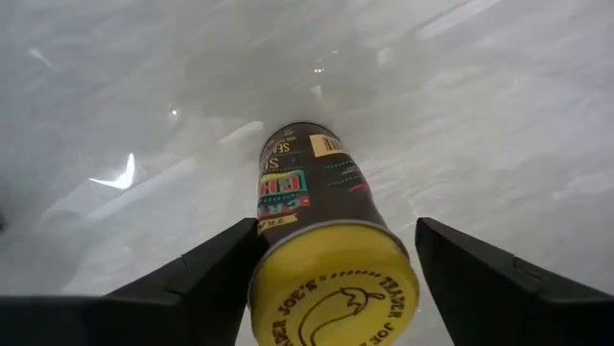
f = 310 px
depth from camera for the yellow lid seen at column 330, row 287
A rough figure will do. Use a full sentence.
The yellow lid seen at column 330, row 287 sits 8 cm from the camera.
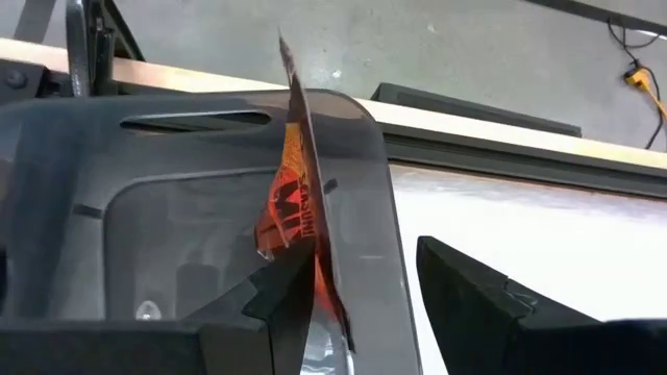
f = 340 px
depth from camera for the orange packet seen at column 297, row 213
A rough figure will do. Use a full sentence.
The orange packet seen at column 297, row 213 sits 13 cm from the camera.
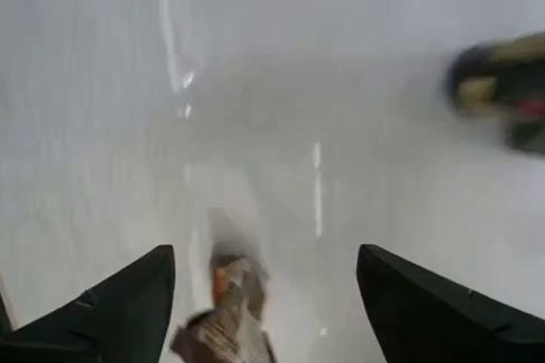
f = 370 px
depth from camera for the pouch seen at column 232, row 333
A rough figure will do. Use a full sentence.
The pouch seen at column 232, row 333 sits 21 cm from the camera.
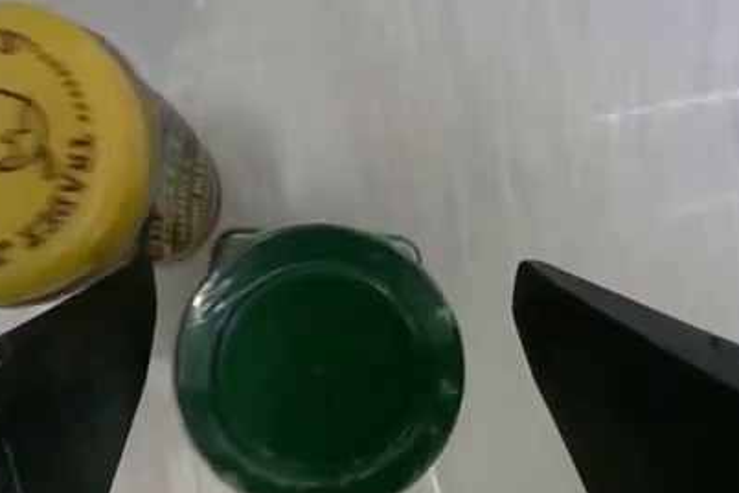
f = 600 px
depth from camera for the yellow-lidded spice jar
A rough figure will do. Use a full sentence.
The yellow-lidded spice jar sits 9 cm from the camera.
